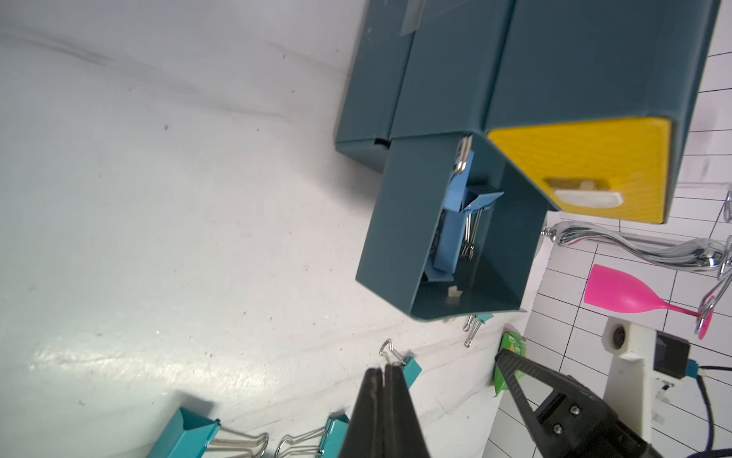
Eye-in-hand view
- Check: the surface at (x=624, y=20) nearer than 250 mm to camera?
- Yep
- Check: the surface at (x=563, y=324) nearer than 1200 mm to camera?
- Yep
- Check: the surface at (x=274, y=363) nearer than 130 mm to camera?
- Nope
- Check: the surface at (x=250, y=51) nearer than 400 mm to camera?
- Yep
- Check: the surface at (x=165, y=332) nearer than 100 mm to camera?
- Nope
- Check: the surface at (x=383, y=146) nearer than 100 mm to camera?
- Nope
